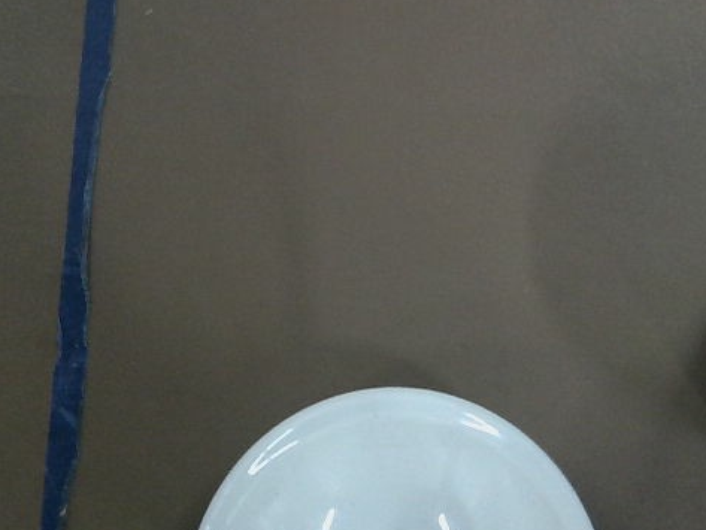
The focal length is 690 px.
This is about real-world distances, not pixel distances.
Query: How distant is the point at (661, 42) from the point at (573, 309)?
Result: Somewhere around 3.6 inches.
Query: Distance of the point at (660, 248) from the lens?
Result: Looks like 8.5 inches.
Query: What distance separates the point at (30, 285) from the camera?
Result: 8.3 inches.
Query: Find the depth of the point at (85, 103).
Result: Close to 8.6 inches.
Query: So how far away from us is the point at (661, 42) in this picture?
Result: Roughly 8.9 inches.
